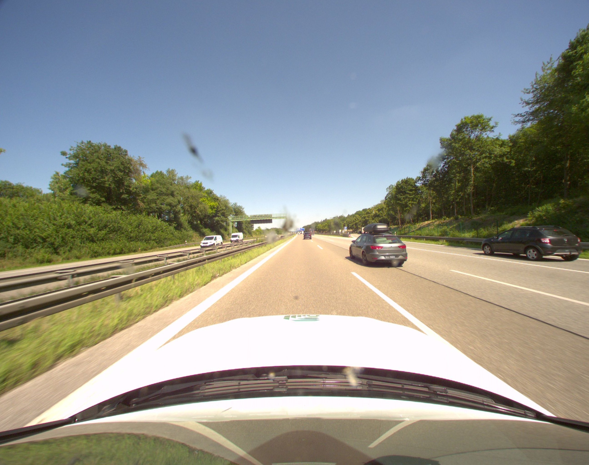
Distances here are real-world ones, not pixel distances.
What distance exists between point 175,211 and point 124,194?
10.4 meters

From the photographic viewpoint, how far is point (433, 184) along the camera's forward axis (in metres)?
49.2

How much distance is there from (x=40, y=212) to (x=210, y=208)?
40981 mm

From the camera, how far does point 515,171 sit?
3967 centimetres

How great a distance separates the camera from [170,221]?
4749cm

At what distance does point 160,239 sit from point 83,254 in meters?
14.3

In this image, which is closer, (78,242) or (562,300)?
(562,300)

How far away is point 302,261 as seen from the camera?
1220 cm

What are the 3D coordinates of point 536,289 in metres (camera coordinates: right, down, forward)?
(5.99, 1.46, 5.55)

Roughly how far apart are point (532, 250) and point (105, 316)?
15.6 m

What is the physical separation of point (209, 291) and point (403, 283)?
5.67 meters

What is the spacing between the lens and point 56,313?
3.23 meters

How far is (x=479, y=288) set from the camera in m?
5.76

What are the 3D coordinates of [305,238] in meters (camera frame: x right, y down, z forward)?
(1.52, 1.56, 48.77)

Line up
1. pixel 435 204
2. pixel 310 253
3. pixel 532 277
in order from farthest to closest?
pixel 435 204, pixel 310 253, pixel 532 277

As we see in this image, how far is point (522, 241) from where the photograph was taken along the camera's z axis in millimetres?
10610

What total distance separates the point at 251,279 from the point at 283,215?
72.6 metres

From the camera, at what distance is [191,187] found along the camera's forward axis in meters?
62.8

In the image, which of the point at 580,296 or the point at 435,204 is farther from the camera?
the point at 435,204

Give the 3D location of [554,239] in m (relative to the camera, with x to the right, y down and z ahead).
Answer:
(10.91, 0.37, 9.41)

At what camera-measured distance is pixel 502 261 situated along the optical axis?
10.7 m

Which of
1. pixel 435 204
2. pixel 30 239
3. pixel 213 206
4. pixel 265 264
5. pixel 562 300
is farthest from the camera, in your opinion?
pixel 435 204

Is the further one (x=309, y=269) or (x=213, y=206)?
(x=213, y=206)
